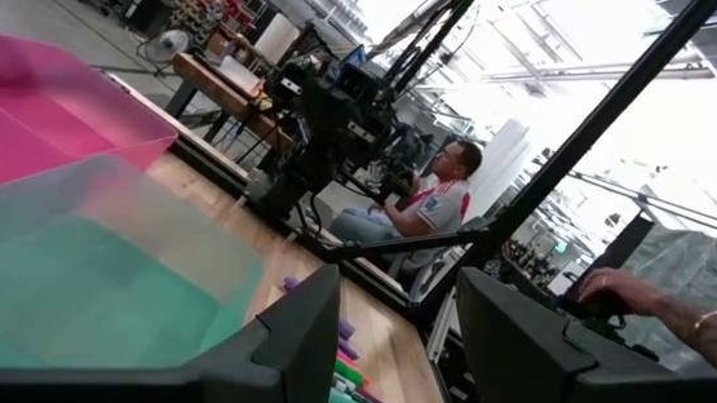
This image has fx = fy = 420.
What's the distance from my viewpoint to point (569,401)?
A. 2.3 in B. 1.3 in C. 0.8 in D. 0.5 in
A. 2.3 in
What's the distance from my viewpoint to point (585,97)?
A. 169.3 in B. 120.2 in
A. 169.3 in
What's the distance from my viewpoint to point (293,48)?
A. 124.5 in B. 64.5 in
A. 124.5 in
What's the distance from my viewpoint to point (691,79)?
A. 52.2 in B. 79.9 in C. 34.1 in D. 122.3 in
D. 122.3 in
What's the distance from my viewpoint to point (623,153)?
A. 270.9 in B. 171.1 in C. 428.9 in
B. 171.1 in
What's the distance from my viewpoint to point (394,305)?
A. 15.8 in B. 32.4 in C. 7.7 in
B. 32.4 in
